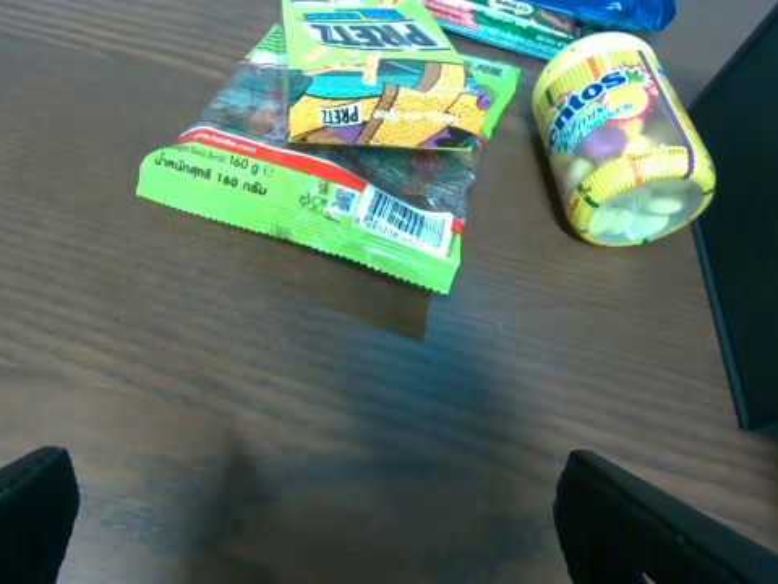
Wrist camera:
jaw alignment to the green packet at (367,203) (cm) = 2.2 right, 1.0 up
the green packet at (367,203) distance along gripper axis (cm) = 13.8
